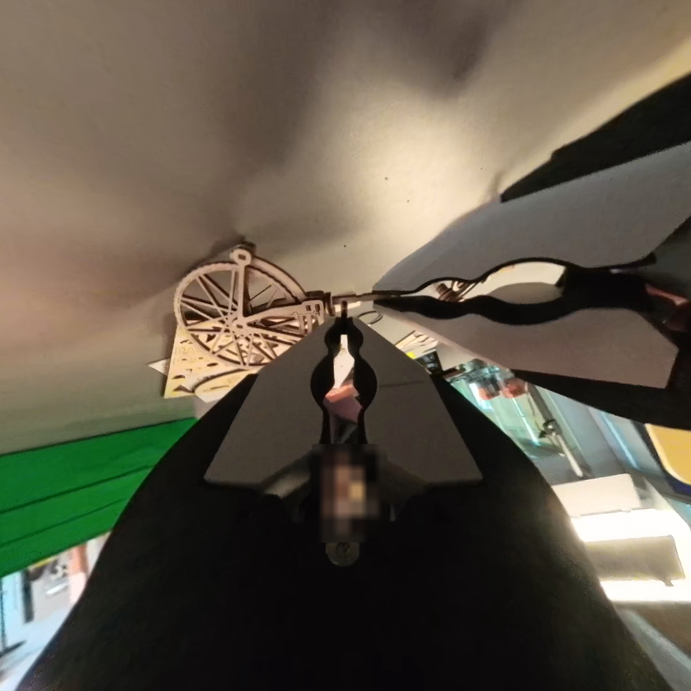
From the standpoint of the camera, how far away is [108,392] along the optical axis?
0.230 meters

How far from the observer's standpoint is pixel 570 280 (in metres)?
0.105

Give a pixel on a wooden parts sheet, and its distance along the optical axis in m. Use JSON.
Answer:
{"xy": [191, 370], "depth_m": 0.239}

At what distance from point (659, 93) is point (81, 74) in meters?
0.128

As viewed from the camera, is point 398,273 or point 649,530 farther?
point 649,530

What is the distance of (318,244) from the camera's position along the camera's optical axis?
154 mm

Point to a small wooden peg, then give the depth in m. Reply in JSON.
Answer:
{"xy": [343, 308], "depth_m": 0.139}

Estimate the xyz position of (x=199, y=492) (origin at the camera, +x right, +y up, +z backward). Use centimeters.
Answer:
(-3.1, -3.2, -6.3)

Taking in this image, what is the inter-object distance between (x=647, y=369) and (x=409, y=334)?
358 mm

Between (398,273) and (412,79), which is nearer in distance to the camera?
(412,79)

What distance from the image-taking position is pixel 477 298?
0.114 meters

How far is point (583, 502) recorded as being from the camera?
706mm

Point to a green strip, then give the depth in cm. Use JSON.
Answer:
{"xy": [75, 467], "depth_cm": 29.9}

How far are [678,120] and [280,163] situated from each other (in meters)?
0.104

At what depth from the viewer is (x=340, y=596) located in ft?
0.146

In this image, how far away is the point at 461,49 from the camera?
0.291 feet

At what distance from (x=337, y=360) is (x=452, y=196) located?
25.4 cm

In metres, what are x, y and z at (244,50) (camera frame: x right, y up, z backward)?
(-0.025, 0.072, -0.071)

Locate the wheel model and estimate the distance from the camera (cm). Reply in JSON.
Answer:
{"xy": [239, 310], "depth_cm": 13.6}

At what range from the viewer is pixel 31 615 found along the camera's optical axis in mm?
4450
